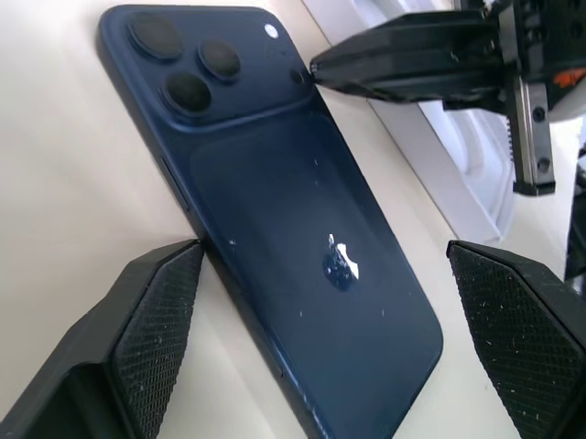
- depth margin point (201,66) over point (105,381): 2.3 inches.
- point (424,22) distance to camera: 5.1 inches.
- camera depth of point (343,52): 5.2 inches.
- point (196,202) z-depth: 3.9 inches.
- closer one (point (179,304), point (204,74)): Point (179,304).
